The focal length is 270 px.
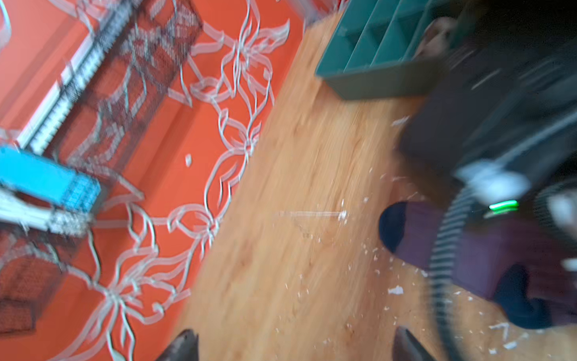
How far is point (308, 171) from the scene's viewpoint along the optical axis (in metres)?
0.545

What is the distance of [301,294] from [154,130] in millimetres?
470

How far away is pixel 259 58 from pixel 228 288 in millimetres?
593

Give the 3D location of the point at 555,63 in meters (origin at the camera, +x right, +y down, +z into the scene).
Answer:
(0.107, -0.044, 0.108)

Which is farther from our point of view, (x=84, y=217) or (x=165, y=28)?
(x=165, y=28)

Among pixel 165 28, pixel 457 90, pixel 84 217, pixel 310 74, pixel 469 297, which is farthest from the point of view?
pixel 310 74

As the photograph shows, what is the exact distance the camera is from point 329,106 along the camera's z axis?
59.2cm

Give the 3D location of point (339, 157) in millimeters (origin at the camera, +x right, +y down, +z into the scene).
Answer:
(95, -40, 504)

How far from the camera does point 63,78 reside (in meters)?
0.496

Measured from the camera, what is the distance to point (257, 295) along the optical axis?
486mm

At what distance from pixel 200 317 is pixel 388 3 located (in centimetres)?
70.8

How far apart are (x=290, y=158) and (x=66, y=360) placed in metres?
0.592

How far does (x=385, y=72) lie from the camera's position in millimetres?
417

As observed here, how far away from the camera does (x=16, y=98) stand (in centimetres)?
45.8

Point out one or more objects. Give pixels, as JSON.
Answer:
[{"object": "sock", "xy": [481, 249]}]

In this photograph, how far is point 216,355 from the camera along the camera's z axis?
0.489 meters

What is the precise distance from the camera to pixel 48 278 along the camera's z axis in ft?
1.607
